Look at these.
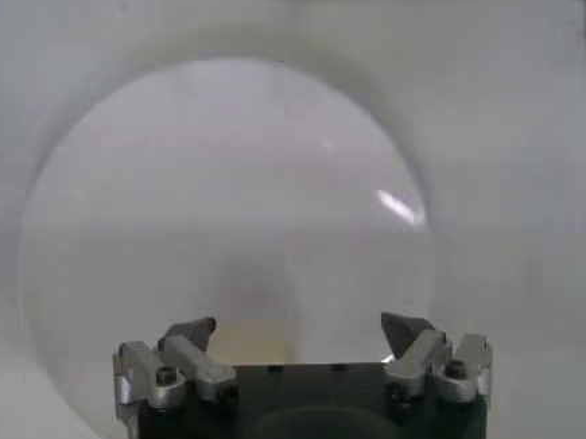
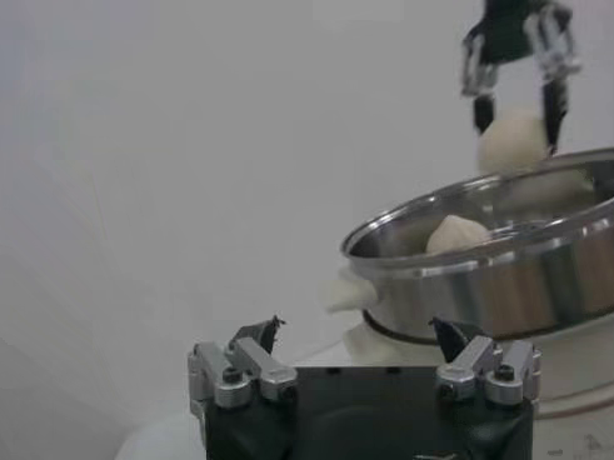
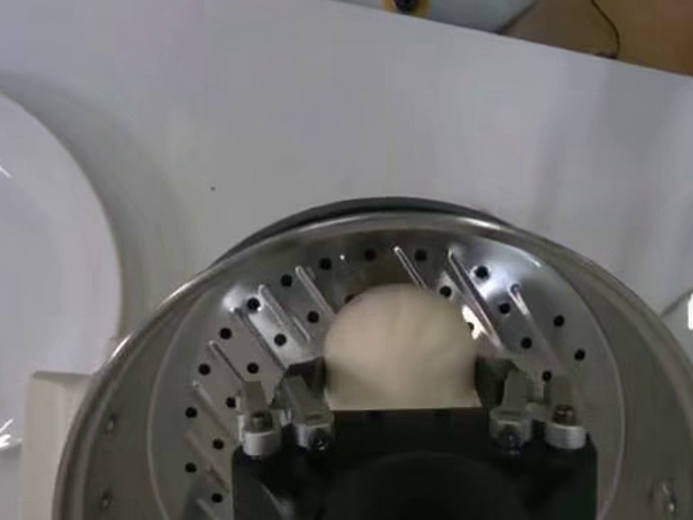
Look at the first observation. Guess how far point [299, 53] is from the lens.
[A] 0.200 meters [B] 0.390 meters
B

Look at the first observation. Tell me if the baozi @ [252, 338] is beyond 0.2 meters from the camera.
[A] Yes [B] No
A

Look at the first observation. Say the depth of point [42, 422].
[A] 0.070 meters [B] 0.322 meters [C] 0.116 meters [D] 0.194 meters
B

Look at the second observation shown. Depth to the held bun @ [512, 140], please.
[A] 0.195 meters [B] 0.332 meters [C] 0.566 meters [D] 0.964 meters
B

